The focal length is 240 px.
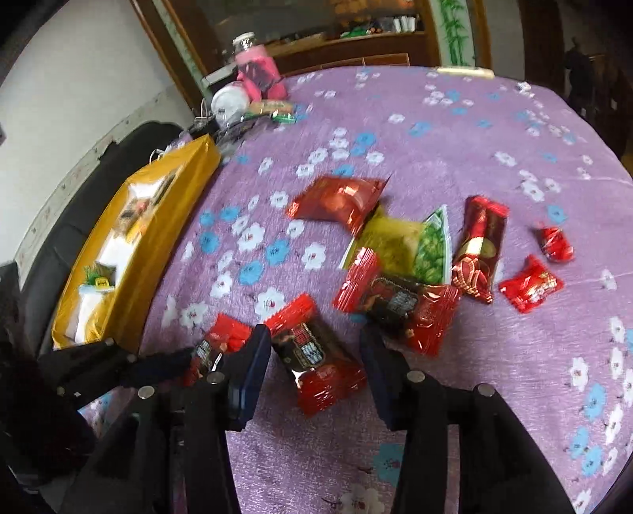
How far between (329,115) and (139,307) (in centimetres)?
33.8

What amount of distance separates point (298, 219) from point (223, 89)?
43.8cm

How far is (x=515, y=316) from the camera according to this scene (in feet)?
0.330

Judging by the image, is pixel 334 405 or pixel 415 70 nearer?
pixel 334 405

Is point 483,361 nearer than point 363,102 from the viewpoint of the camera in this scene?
Yes

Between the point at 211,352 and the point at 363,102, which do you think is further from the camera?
the point at 363,102

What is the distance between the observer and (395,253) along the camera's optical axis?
12.9 centimetres

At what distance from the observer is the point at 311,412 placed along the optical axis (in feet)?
0.337

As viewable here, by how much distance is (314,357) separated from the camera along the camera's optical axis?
0.114 meters

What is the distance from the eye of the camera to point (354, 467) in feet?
0.279

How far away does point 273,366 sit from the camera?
0.423 feet

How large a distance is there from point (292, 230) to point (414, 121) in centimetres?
21.0

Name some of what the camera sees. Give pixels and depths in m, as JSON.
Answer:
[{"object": "red bar", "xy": [479, 249], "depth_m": 0.119}, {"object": "yellow-green packet", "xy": [412, 245], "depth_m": 0.122}, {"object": "dark red packet", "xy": [336, 200], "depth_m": 0.154}]

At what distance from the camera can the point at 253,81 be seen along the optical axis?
35.6cm

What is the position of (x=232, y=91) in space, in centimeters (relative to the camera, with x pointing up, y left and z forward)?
(36.9, 17.5, 39.1)

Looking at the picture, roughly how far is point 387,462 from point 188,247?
0.205 meters

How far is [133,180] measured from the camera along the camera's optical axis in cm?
34.1

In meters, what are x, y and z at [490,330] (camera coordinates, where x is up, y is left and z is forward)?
(-0.034, -0.094, 0.103)
